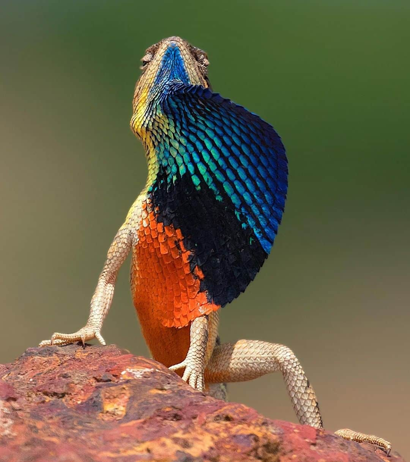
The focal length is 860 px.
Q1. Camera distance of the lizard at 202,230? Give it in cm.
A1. about 15.1 cm

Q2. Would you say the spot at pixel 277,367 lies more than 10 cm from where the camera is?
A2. yes

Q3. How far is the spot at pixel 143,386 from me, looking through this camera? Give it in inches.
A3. about 4.8 in

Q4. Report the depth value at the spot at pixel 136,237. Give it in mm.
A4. about 154 mm

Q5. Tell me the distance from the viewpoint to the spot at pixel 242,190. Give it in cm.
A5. about 15.4 cm

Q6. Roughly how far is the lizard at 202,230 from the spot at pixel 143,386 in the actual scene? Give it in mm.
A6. about 38 mm

